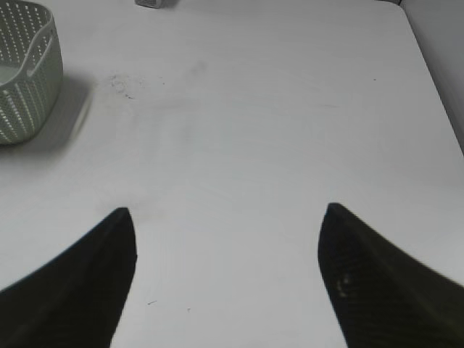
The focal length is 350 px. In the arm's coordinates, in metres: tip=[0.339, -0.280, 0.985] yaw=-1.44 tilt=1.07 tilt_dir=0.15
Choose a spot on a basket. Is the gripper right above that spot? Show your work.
Basket: pixel (26, 109)
Where the gripper would land: (235, 342)
Offset right in the image ≈ -0.197 m
Offset up in the image ≈ 0.198 m
Image right, in the arm's axes = (cos(yaw), sin(yaw)) = (cos(-1.44), sin(-1.44)) = (0.130, -0.991)
Image up, in the arm's axes = (-sin(yaw), cos(yaw)) = (0.991, 0.130)
Move = offset right × image right + offset up × image up = -0.197 × (0.130, -0.991) + 0.198 × (0.991, 0.130) = (0.171, 0.221) m
Target = tip + move = (0.339, -0.280) + (0.171, 0.221) = (0.510, -0.059) m
Distance to move = √(0.171² + 0.221²) = 0.279 m
Lined up (within 0.02 m)? 0.279 ≥ 0.02, so no
